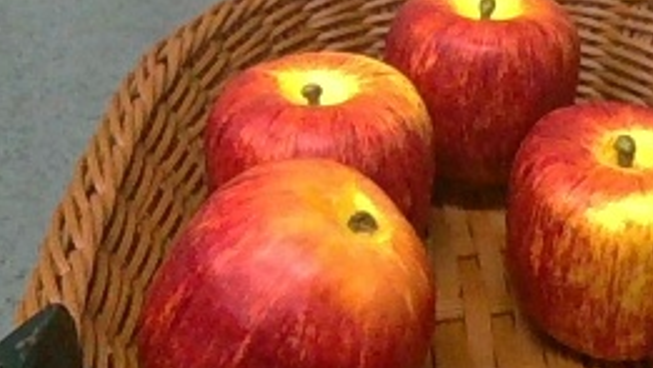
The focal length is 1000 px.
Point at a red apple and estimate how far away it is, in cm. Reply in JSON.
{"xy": [346, 108], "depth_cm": 29.5}
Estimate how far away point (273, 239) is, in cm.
22.7
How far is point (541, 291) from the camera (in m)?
0.290
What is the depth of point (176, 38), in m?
0.357
